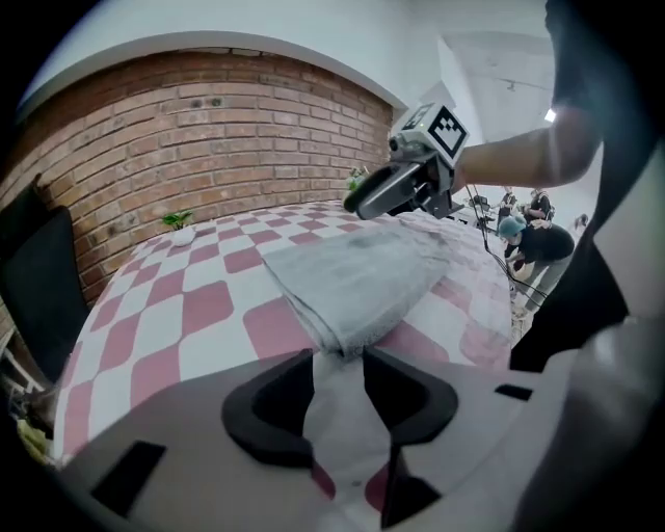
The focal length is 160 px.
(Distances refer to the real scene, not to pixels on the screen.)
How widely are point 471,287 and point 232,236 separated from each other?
509mm

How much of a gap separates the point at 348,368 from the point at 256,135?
2.512 feet

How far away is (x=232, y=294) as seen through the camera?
179mm

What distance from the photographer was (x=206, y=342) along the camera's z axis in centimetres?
11.9

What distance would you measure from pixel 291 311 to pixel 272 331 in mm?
31

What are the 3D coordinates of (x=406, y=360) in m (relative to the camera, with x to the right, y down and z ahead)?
(0.042, 0.055, 0.081)

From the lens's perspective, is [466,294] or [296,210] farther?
[296,210]

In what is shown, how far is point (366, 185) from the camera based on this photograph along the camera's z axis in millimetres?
225

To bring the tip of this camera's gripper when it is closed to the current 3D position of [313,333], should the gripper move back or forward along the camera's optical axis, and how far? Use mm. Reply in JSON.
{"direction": "forward", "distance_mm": 31}

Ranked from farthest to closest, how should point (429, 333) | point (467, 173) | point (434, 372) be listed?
point (467, 173), point (429, 333), point (434, 372)

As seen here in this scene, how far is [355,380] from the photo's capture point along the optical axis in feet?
0.34

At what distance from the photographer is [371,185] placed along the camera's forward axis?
0.743 ft

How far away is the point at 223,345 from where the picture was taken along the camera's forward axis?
12.0cm

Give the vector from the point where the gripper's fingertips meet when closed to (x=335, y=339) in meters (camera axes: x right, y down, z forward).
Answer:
(-0.008, 0.006, 0.015)

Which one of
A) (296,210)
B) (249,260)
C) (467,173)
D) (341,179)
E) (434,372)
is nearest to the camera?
(434,372)

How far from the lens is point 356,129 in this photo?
0.72 meters

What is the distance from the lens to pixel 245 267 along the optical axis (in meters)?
0.23

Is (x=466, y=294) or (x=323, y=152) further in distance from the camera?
(x=323, y=152)

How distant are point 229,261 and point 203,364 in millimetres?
190

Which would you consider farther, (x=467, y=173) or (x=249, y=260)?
(x=249, y=260)

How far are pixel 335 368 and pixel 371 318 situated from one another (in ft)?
0.18

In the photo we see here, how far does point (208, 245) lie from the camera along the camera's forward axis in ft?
0.99

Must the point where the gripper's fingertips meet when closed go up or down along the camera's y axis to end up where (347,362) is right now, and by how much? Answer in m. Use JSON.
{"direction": "down", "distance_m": 0.024}

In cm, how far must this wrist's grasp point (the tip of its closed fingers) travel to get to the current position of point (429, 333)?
9.5

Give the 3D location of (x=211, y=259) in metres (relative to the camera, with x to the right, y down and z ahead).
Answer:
(-0.234, -0.018, 0.251)

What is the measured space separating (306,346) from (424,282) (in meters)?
0.18

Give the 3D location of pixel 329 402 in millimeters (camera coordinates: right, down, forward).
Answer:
(-4, 95, 91)
